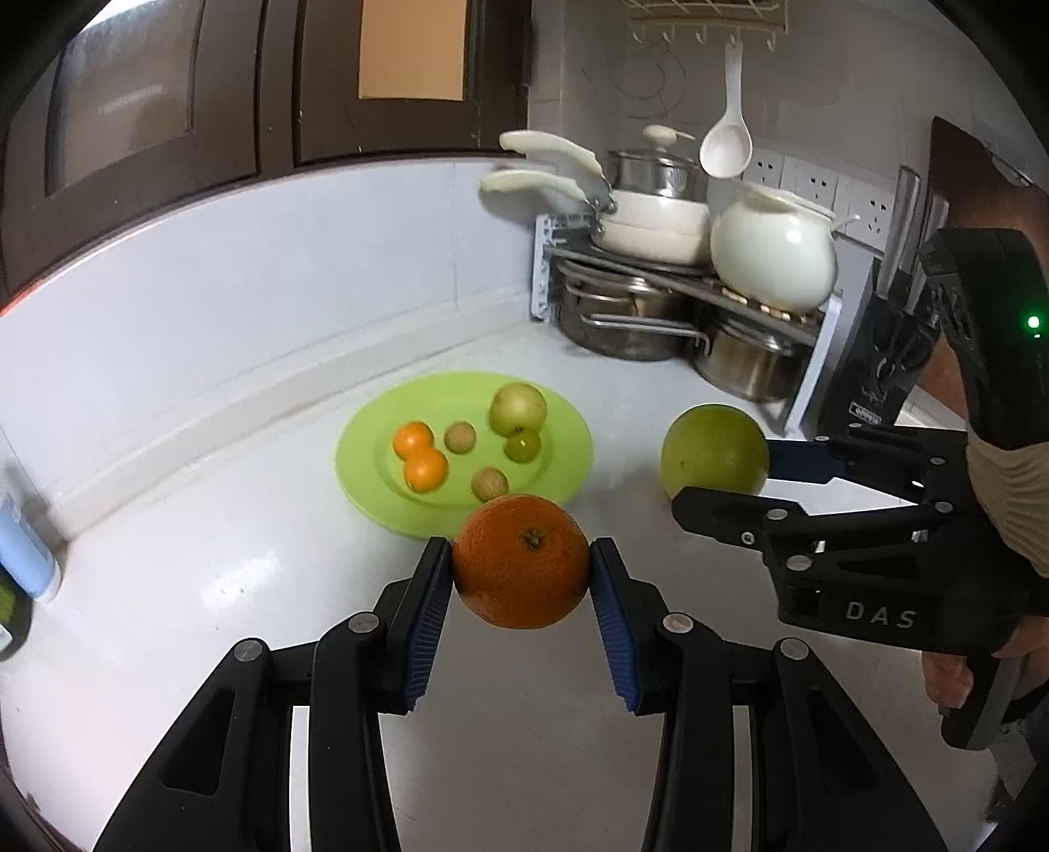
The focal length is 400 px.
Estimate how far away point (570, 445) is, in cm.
34.7
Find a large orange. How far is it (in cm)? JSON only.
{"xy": [518, 554], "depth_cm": 10.2}
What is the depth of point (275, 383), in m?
0.369
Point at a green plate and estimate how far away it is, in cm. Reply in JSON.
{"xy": [438, 400], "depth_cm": 40.5}
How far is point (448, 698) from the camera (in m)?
0.192
